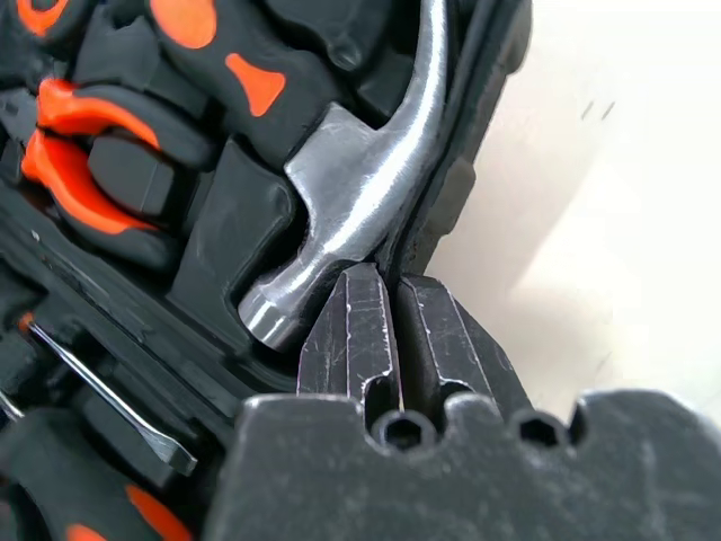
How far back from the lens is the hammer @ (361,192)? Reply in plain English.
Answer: Along the camera's viewing axis, the hammer @ (361,192) is 9.0 centimeters out.
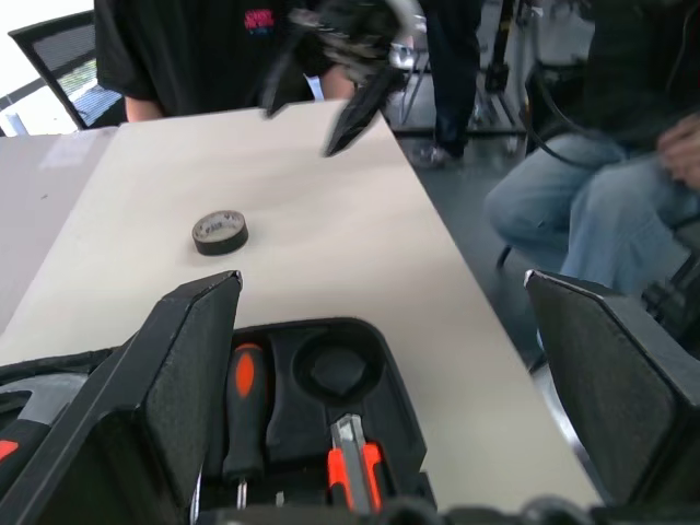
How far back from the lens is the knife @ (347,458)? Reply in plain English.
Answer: Along the camera's viewing axis, the knife @ (347,458) is 22.5 centimeters out.
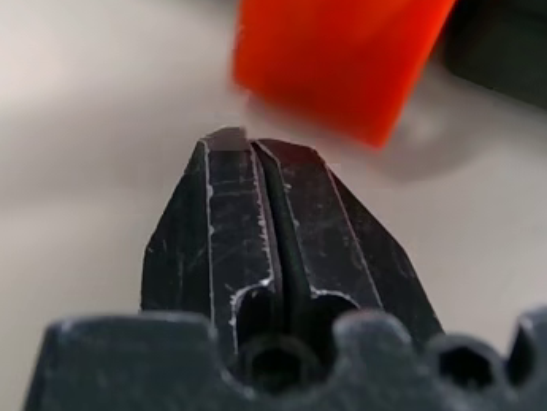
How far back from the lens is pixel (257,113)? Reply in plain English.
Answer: Along the camera's viewing axis, pixel (257,113) is 11.2 centimeters out.
